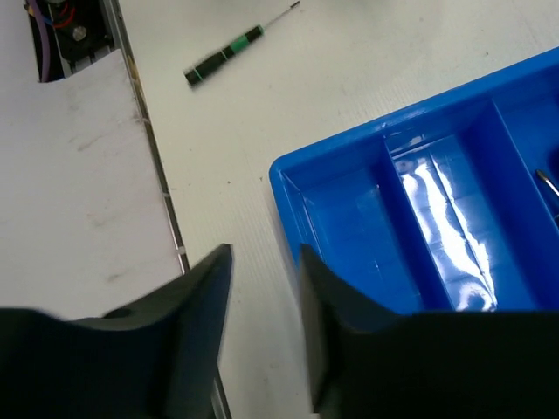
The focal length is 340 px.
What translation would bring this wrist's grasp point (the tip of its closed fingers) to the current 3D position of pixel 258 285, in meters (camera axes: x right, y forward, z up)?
(-0.015, 0.183, -0.052)

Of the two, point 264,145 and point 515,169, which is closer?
point 515,169

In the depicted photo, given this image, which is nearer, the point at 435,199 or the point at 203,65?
the point at 435,199

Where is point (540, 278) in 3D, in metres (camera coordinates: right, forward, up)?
(0.204, 0.265, -0.050)

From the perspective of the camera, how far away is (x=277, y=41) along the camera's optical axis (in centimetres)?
36.5

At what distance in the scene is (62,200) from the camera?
15.72 inches

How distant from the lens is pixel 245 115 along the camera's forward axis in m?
0.361

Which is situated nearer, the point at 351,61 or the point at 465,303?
the point at 465,303

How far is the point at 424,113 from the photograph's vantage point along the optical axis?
238 mm

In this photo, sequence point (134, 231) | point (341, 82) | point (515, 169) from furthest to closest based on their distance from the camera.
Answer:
point (134, 231) → point (341, 82) → point (515, 169)

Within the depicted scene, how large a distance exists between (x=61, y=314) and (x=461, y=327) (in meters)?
0.444

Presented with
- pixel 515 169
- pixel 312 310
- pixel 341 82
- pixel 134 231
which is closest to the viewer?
pixel 312 310

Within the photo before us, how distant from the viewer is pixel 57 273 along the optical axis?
1.269 ft

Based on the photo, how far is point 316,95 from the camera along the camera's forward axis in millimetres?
346

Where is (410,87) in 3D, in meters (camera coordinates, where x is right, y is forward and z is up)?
(0.125, 0.325, 0.121)

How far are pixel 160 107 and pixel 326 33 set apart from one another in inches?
7.85

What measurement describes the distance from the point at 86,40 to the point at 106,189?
0.196m

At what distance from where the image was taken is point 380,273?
304 millimetres

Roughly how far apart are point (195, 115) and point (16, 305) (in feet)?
0.998

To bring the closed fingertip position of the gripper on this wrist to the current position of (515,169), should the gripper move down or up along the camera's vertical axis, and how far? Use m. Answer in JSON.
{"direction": "up", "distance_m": 0.050}

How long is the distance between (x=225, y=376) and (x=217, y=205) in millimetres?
168

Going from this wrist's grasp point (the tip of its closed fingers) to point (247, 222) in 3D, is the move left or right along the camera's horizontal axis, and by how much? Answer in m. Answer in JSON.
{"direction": "left", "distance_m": 0.026}

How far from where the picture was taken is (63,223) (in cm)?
39.4

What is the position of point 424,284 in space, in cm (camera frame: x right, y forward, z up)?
(12.3, 28.9, -5.9)

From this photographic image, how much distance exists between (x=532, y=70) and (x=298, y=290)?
24.4cm

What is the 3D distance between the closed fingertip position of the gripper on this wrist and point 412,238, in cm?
18.3

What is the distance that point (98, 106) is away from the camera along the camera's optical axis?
1.330ft
